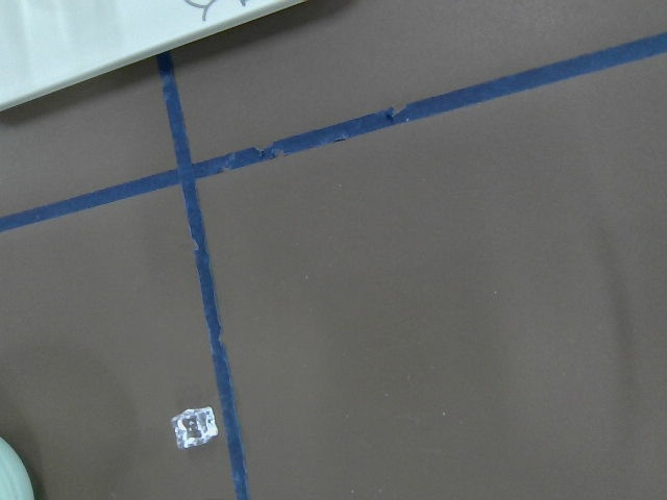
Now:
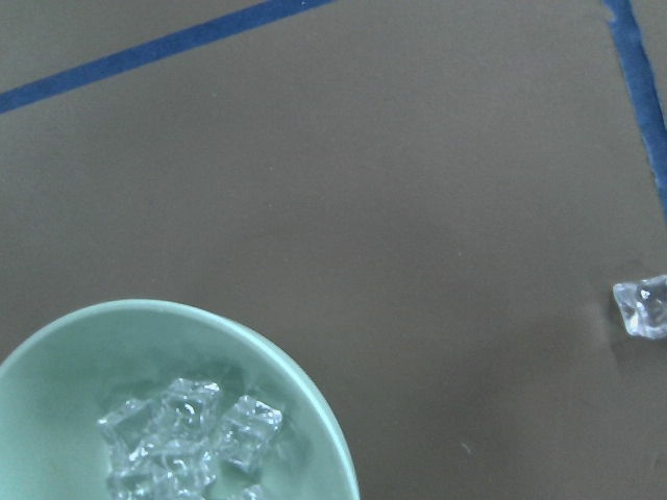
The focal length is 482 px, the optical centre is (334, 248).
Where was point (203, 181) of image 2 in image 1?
out of view
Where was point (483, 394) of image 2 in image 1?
[122, 465]
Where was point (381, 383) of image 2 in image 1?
[73, 455]
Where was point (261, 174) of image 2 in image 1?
[14, 323]
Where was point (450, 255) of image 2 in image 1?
[109, 383]
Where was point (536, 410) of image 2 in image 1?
[148, 477]
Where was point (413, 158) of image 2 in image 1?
[92, 323]
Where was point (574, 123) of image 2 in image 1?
[173, 310]
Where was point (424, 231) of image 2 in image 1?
[96, 367]
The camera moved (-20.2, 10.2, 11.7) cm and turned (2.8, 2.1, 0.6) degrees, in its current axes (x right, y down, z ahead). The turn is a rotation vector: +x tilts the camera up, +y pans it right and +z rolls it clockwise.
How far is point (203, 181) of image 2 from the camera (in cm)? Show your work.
Match in image 1: out of view, so can't triangulate
Estimated depth ≈ 20.9 cm
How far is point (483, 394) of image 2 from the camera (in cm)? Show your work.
Match in image 1: (122, 465)
Lens distortion: small
Corrected for the turn = (122, 465) rotated by (-2.8, -2.1, -0.6) degrees = (98, 500)
Parallax in x = 98 − 483 = -385 px
Pixels from centre = 98 − 334 = -236 px
Depth = (focal length × move right − pixels from centre × move ahead) ÷ parallax = (482 × (-20.2) − (-236) × 11.7) ÷ (-385) = (-9736.4 − (-2761.2)) ÷ (-385) = -6975.2 ÷ (-385) = 18.1 cm
